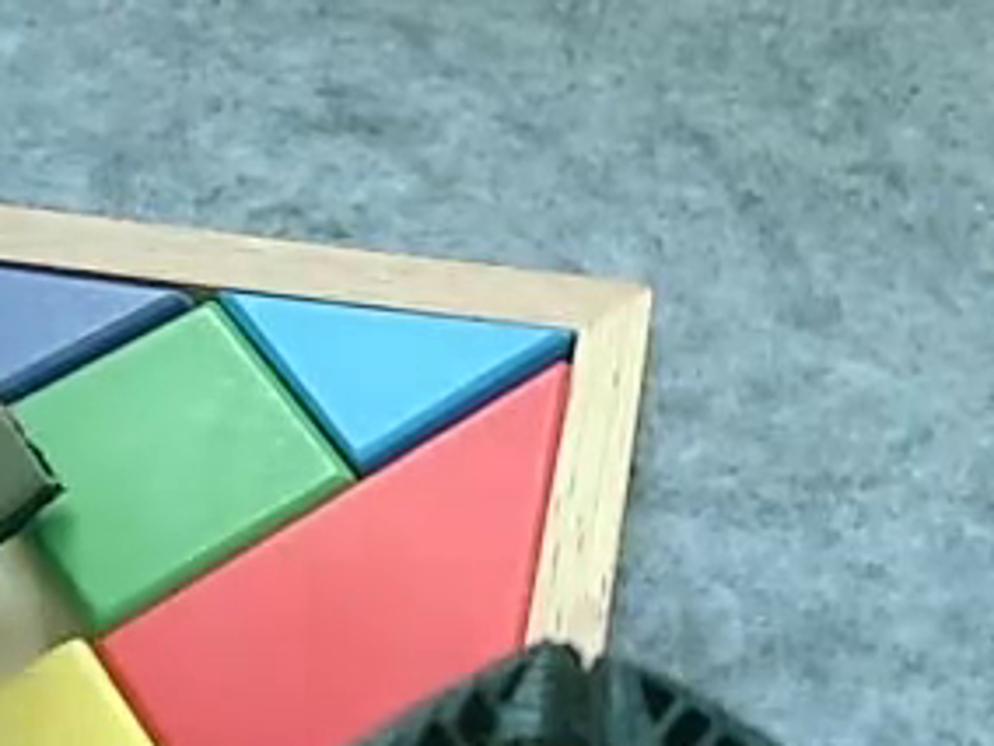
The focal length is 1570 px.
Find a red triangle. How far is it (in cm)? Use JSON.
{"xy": [379, 600], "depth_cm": 18.6}
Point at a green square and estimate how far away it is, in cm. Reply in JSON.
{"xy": [176, 443], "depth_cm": 19.6}
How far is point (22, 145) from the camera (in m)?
0.23
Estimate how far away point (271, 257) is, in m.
0.21
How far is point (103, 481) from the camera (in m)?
0.19
